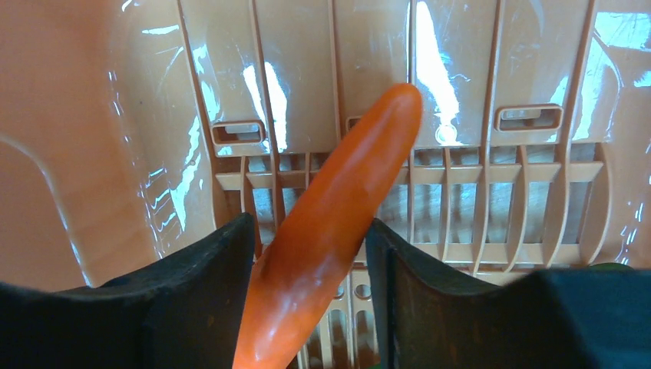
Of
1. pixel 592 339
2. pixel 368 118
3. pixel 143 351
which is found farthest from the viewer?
pixel 368 118

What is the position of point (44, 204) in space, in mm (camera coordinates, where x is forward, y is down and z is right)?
(124, 8, -105)

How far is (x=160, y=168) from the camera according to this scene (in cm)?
16.4

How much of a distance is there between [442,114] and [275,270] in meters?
0.094

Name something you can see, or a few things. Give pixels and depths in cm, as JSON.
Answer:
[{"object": "orange carrot", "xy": [338, 200], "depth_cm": 12.2}]

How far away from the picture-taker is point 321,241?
4.83 inches

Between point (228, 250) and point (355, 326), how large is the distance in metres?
0.114

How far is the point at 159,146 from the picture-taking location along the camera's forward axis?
6.29 inches

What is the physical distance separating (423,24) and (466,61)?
2.3cm

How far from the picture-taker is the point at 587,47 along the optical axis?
0.403 feet

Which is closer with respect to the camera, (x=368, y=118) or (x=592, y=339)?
(x=592, y=339)

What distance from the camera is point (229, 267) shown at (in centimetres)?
10.8

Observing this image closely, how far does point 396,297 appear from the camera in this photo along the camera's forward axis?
0.269ft

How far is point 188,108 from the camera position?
0.151 metres

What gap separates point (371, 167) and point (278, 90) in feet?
0.184

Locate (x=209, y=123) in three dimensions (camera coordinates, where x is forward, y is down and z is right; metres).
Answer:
(0.153, -0.028, -0.053)

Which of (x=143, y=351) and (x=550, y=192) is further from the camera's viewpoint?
(x=550, y=192)

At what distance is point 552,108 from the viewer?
13.3 centimetres
